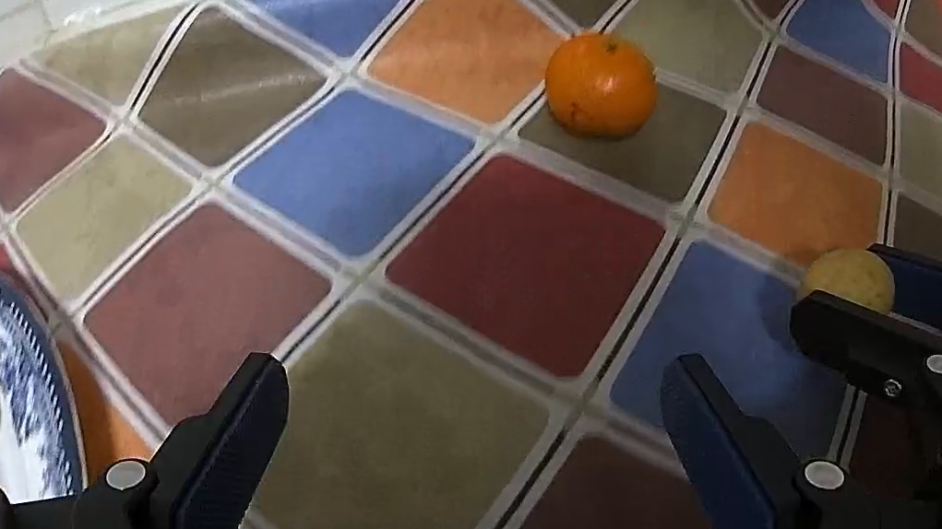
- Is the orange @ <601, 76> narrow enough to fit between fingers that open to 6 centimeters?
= yes
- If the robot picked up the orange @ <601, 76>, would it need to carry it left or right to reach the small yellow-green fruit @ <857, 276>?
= right
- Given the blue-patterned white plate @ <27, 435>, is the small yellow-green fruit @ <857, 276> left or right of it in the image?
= right
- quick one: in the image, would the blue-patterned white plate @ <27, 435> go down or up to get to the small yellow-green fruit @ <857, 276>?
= up
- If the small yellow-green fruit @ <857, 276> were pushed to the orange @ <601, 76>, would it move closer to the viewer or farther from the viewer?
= farther
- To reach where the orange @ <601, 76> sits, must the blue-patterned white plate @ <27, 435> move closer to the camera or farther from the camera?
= farther
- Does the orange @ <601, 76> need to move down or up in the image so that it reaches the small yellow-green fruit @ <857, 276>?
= down
